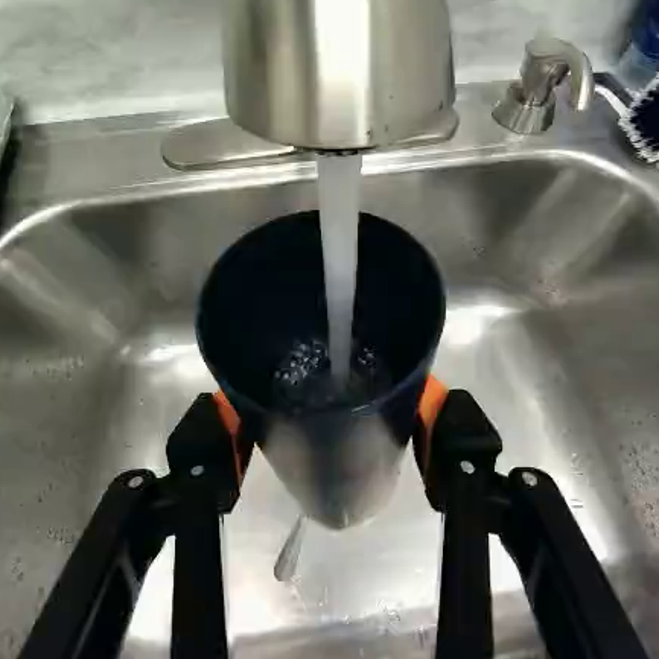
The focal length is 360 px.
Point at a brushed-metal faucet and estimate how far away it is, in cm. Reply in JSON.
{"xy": [525, 111], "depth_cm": 31.5}
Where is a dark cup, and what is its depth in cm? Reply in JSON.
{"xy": [245, 317], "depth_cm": 13.9}
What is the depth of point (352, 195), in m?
0.101
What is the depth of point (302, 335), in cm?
16.8
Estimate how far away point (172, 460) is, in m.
0.118
